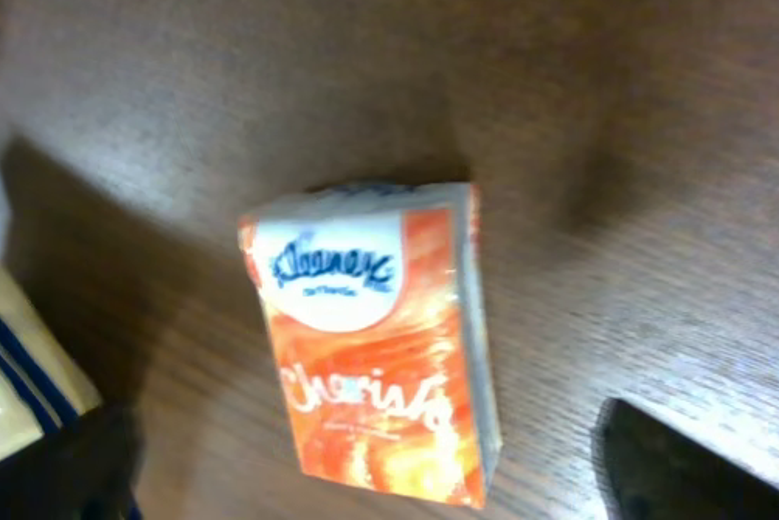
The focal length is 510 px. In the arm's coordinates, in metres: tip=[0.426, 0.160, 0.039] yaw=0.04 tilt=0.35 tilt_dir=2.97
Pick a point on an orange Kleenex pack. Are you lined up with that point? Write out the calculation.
Orange Kleenex pack: pixel (379, 342)
Where the gripper would land: (389, 378)
Gap right in the image ≈ -0.003 m
Gap up in the image ≈ 0.009 m
Image right, in the arm's axes = (cos(yaw), sin(yaw)) = (cos(0.04), sin(0.04)) = (0.999, 0.040)
Image up, in the arm's axes = (-sin(yaw), cos(yaw)) = (-0.040, 0.999)
Move = gap right × image right + gap up × image up = -0.003 × (0.999, 0.040) + 0.009 × (-0.040, 0.999) = (-0.003, 0.009) m
New position = tip + move = (0.426, 0.160) + (-0.003, 0.009) = (0.423, 0.169) m
Distance to move = √((-0.003)² + 0.009²) = 0.009 m
Lined up (within 0.02 m)? 0.009 < 0.02, so yes
